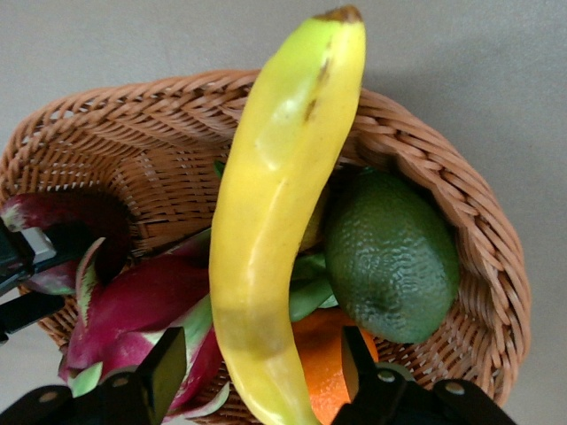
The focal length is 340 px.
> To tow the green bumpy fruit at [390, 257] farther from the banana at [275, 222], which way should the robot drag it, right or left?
right
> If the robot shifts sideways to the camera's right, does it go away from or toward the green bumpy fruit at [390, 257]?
toward
